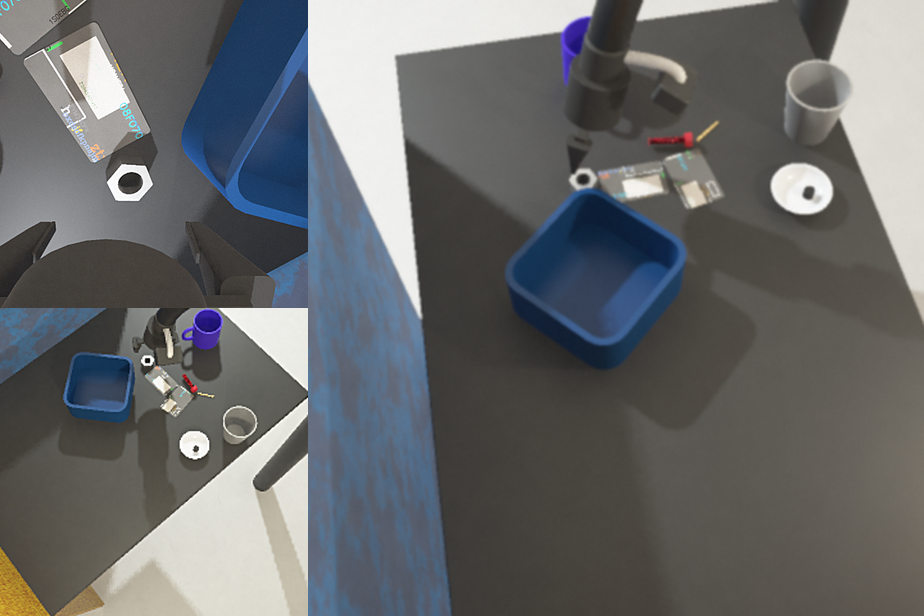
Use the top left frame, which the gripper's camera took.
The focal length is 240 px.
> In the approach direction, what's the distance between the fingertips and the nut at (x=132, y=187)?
5.6 cm
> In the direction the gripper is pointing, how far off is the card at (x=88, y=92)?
4.6 cm
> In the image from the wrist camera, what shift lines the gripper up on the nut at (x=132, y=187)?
right 0.6 cm; up 0.0 cm
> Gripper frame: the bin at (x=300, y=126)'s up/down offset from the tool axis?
up 4.6 cm
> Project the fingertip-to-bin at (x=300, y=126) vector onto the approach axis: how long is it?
8.6 cm
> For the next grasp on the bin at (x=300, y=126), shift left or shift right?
right
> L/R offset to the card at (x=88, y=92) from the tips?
left 2.4 cm
